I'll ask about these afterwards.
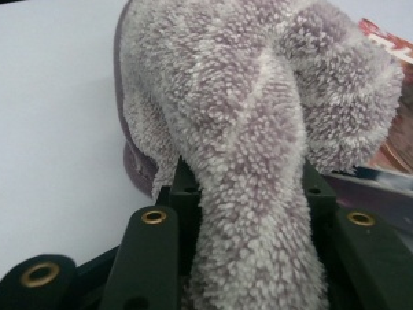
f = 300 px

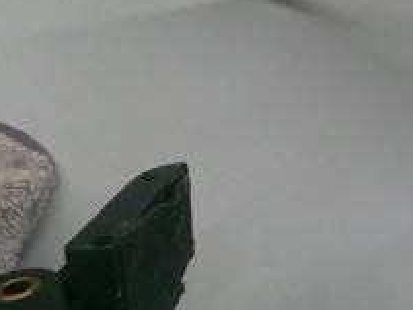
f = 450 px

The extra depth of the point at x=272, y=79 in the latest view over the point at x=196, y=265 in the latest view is 7.8 centimetres.
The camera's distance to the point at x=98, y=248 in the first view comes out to 12.5 centimetres.
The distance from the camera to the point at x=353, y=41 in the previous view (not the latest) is 8.3 centimetres.
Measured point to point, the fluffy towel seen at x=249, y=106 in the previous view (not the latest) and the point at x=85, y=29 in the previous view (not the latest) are 21.2 centimetres apart.
